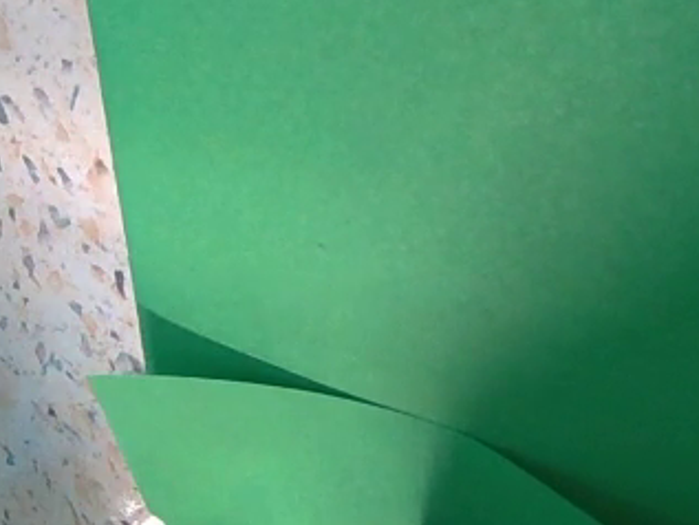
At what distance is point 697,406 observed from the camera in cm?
6.8

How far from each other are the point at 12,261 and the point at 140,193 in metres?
0.034

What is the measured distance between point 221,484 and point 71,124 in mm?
49

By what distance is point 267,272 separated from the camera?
0.314ft

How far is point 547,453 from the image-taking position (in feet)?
0.259

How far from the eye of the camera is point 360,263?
0.285 feet

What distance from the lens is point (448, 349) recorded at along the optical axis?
0.083 metres

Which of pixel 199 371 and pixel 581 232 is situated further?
pixel 199 371

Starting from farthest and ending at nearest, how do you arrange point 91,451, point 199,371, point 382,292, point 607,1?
point 91,451 > point 199,371 > point 382,292 > point 607,1

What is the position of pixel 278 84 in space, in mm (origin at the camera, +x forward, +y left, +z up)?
(87, 7, 18)

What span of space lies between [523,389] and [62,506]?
0.302 ft

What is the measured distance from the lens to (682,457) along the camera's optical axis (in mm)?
71

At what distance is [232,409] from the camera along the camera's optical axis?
10.5 centimetres

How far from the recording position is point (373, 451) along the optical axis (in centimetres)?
9.2

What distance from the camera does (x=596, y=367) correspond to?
0.240ft

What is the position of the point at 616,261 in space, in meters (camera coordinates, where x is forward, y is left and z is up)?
(0.069, -0.022, 0.000)

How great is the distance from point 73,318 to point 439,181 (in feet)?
0.216

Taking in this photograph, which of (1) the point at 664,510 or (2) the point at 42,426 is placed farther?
(2) the point at 42,426

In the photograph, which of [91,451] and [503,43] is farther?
[91,451]

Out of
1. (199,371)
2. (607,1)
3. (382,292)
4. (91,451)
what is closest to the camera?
(607,1)

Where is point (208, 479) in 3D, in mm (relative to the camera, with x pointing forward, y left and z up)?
(113, 18, -28)

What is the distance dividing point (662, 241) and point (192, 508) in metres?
0.076
